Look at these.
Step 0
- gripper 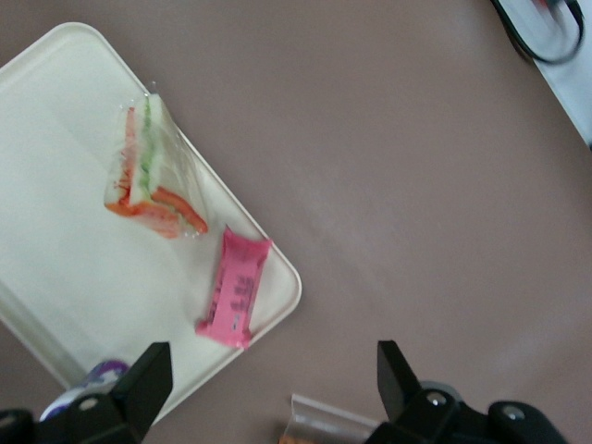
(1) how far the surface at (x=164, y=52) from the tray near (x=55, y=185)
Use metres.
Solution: The direct distance between the surface at (x=164, y=52) and the tray near (x=55, y=185) works out to 0.18 m.
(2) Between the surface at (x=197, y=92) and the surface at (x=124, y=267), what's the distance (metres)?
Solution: The 3D distance between the surface at (x=197, y=92) and the surface at (x=124, y=267) comes to 0.21 m.
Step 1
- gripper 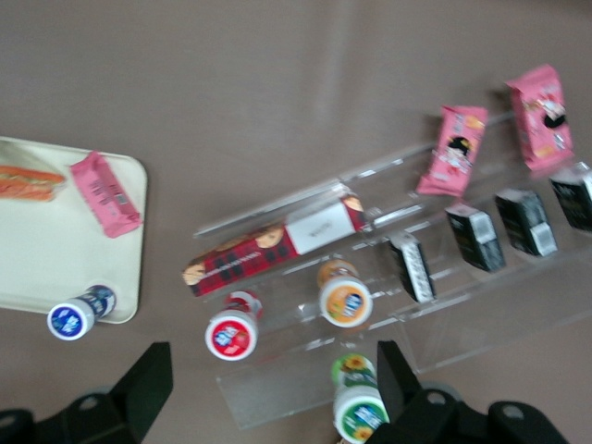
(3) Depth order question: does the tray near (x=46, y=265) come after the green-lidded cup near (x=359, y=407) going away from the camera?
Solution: yep
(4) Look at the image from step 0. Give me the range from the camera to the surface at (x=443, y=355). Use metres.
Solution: The surface at (x=443, y=355) has a depth from the camera of 0.42 m.
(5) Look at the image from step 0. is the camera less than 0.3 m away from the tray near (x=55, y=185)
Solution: nope
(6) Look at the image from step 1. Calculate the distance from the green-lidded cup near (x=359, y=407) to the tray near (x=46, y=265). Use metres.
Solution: Between the green-lidded cup near (x=359, y=407) and the tray near (x=46, y=265), the distance is 0.52 m.
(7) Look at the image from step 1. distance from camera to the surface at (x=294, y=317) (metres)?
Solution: The surface at (x=294, y=317) sits 0.54 m from the camera.
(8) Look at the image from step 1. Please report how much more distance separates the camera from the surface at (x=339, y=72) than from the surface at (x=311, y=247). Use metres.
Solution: Behind the surface at (x=311, y=247), at a greater camera distance, sits the surface at (x=339, y=72), by 0.07 m.
